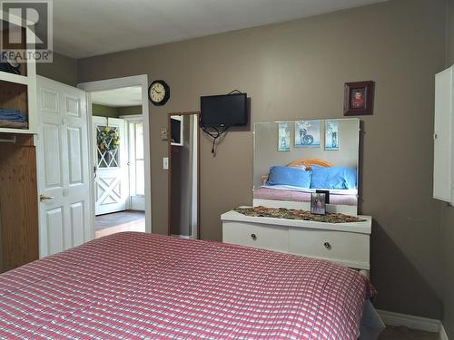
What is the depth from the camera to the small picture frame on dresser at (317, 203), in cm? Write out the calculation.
Edge pixels: (318, 192), (318, 214)
True span across the line of sight ~ 17.2 cm
Apparent span = 214 - 192 = 22 px
Focal length ~ 300 px
Depth = focal length * true span / apparent span = 300 * 17.2 / 22 = 234.5 cm
